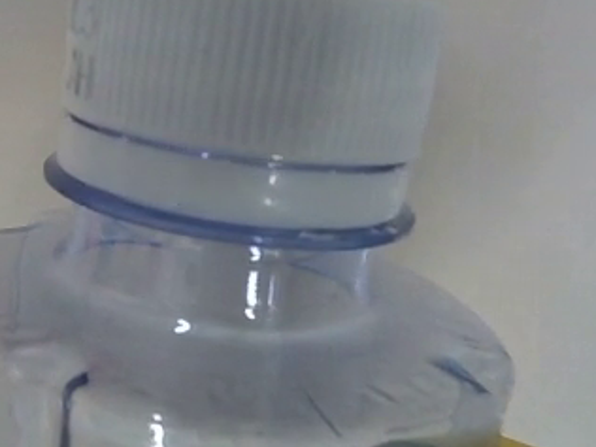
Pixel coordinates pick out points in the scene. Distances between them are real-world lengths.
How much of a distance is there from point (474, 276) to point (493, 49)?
0.038 meters

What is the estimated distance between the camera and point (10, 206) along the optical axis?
0.478 feet

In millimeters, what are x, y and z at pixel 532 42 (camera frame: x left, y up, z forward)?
(-38, 30, 126)

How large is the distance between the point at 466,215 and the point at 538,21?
3.4 cm

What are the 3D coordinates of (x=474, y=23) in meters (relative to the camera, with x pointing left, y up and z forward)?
(-0.029, 0.033, 0.128)

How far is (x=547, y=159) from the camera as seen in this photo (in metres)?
0.129

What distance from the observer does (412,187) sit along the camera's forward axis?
13.2 centimetres

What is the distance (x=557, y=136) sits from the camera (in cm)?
12.8

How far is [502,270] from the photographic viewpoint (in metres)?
0.132

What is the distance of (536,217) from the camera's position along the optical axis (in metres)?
0.130

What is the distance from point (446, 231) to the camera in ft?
0.435

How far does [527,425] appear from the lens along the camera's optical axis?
0.134 metres

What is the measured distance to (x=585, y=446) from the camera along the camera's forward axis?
0.133m

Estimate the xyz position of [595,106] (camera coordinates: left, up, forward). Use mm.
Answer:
(-47, 19, 126)
